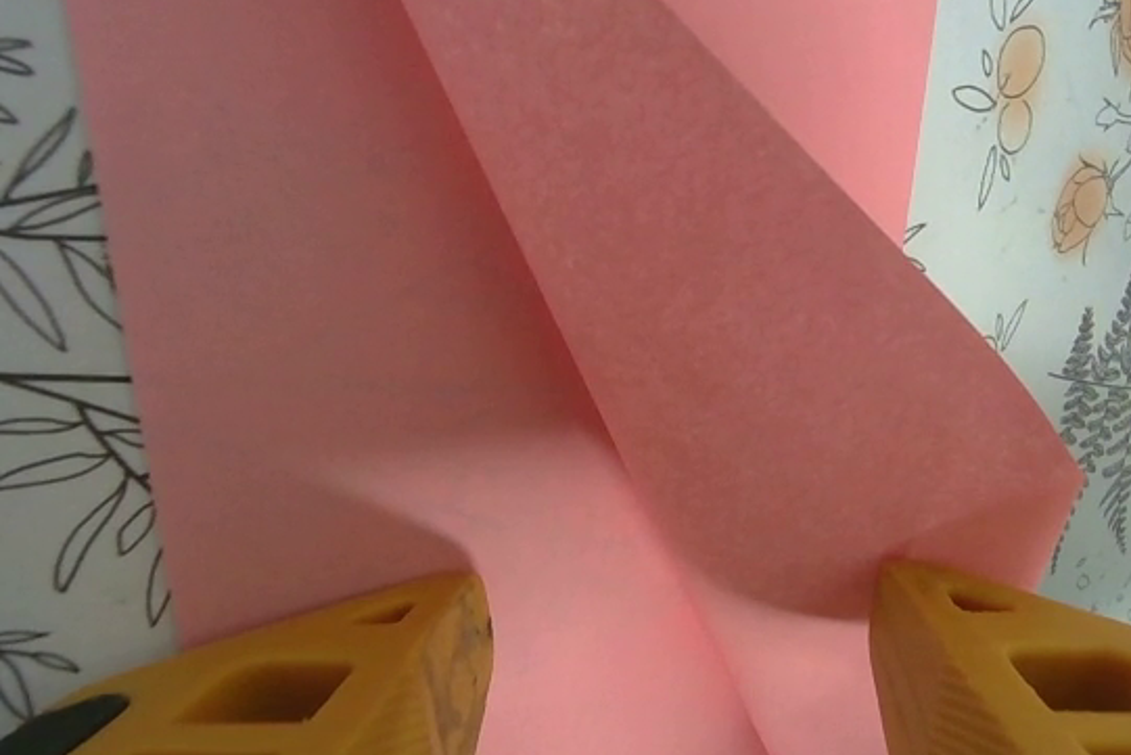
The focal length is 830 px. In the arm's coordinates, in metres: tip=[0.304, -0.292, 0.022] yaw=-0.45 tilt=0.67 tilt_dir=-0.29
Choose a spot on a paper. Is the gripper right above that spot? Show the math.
Paper: at (368, 413)
Going straight down, the gripper lands at: (608, 547)
Error right in the image: about -0.027 m
Error up in the image: about 0.028 m
Image right, in the arm's axes = (cos(yaw), sin(yaw)) = (cos(-0.45), sin(-0.45)) = (0.900, -0.435)
Image up, in the arm's axes = (-sin(yaw), cos(yaw)) = (0.435, 0.900)
Move = error right * image right + error up * image up = -0.027 * (0.900, -0.435) + 0.028 * (0.435, 0.900) = (-0.012, 0.037) m
New position = tip + move = (0.304, -0.292) + (-0.012, 0.037) = (0.292, -0.255) m
Length of the move = sqrt((-0.012)^2 + 0.037^2) = 0.039 m
Lined up (within 0.02 m)? 0.039 >= 0.02, so no
